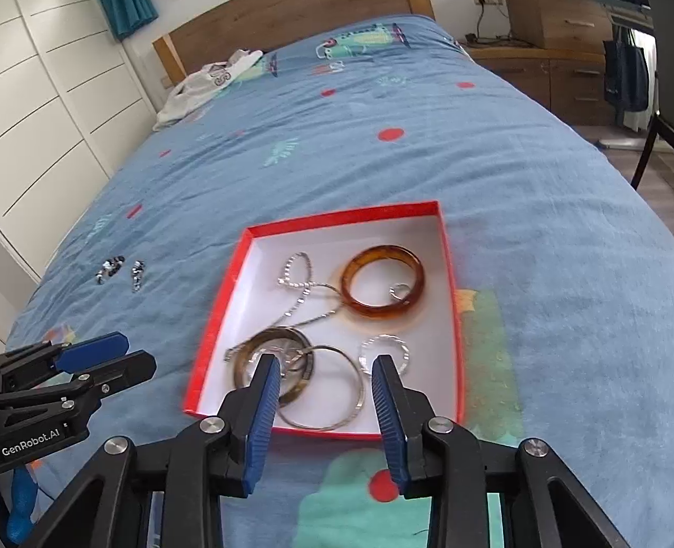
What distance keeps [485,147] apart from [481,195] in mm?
113

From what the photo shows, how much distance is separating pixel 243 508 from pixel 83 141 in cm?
179.4

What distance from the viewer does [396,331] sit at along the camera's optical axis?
254 millimetres

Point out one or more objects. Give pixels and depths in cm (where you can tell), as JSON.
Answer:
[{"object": "silver chain", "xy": [306, 287]}, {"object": "amber bangle", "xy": [381, 288]}, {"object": "dark brown bangle", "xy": [244, 358]}, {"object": "small silver ring bracelet", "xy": [383, 351]}, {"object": "white garment", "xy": [207, 79], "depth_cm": 123.2}, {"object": "thin metal bangle", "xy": [349, 406]}]

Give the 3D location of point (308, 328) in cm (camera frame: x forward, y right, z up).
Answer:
(28.1, -2.5, -4.8)

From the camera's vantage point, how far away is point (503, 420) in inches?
6.90

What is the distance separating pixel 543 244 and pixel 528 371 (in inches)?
4.92

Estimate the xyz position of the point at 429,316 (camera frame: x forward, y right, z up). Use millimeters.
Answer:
(251, 74, -33)

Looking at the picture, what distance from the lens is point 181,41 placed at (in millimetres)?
1390

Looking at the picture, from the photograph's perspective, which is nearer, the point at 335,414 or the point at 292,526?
the point at 292,526

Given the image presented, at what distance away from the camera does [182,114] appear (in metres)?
1.23

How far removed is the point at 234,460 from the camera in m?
0.07

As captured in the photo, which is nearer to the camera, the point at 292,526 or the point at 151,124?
the point at 292,526

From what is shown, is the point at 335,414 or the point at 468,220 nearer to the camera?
the point at 335,414

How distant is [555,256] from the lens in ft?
0.79

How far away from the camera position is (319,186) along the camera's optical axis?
428 mm

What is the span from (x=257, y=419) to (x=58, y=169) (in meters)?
1.68

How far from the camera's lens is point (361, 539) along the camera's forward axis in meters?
0.15
